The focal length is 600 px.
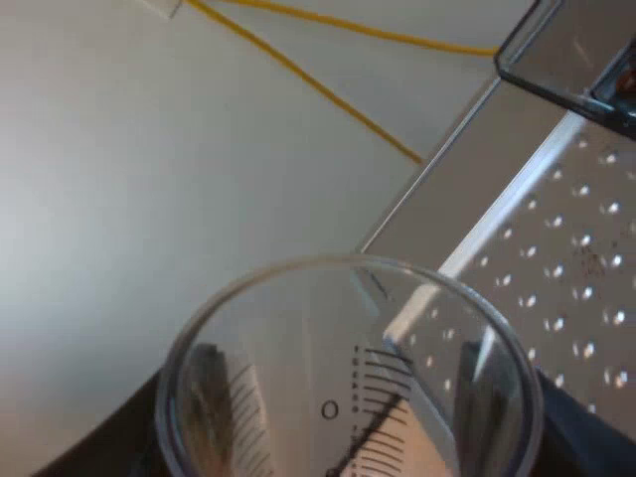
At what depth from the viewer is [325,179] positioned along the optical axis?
976mm

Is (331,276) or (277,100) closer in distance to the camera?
(331,276)

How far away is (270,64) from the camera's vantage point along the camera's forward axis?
0.85 meters

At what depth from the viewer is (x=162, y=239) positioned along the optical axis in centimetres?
93.2

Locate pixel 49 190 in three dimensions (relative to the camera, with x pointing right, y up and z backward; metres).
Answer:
(-0.378, 0.087, -0.831)

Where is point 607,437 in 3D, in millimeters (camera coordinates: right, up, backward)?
(37, -24, -81)

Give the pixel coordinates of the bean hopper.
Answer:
(566,50)

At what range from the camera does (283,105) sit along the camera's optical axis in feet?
2.93

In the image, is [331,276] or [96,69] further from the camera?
[96,69]

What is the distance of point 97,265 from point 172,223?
0.416ft

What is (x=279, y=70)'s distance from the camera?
863mm

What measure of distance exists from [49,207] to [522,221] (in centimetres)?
72.7

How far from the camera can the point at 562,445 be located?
79mm

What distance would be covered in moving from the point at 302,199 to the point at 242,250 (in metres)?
0.13

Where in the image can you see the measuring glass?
(298, 328)

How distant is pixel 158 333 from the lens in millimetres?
1016

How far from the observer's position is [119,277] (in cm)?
93.5

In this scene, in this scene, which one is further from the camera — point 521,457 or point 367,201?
point 367,201

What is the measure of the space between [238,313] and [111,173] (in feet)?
2.65
